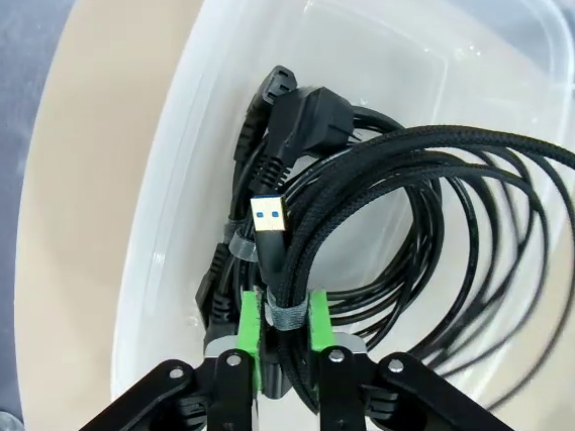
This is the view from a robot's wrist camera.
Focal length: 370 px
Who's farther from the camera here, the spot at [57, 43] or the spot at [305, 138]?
the spot at [57, 43]

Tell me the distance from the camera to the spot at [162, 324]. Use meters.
0.253 m

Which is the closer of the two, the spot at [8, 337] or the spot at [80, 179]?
the spot at [80, 179]

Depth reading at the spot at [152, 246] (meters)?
0.129 m

